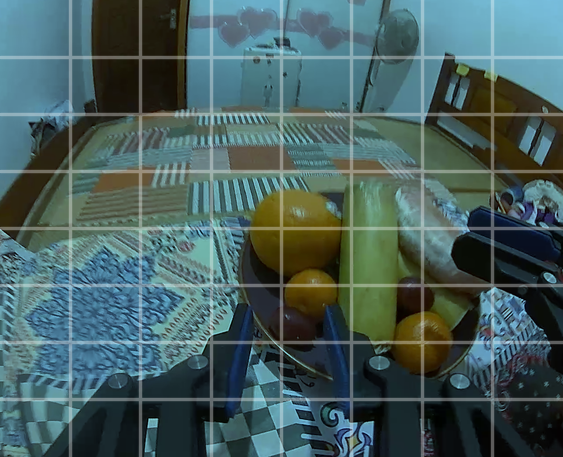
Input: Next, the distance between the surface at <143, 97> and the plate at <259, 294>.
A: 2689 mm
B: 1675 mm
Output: A
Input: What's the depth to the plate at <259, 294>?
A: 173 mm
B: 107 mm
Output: A
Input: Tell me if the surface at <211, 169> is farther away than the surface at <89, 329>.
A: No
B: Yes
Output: B
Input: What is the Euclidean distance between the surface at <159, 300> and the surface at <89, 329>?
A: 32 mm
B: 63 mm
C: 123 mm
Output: B
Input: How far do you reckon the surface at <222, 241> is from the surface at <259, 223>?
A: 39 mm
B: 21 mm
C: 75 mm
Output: C
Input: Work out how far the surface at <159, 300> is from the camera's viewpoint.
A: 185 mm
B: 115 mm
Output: A
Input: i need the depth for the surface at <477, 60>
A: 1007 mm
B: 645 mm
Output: A
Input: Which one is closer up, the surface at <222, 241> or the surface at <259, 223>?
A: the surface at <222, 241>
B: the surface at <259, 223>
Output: B
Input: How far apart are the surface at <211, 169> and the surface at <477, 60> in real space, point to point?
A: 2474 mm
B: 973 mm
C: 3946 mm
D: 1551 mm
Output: D
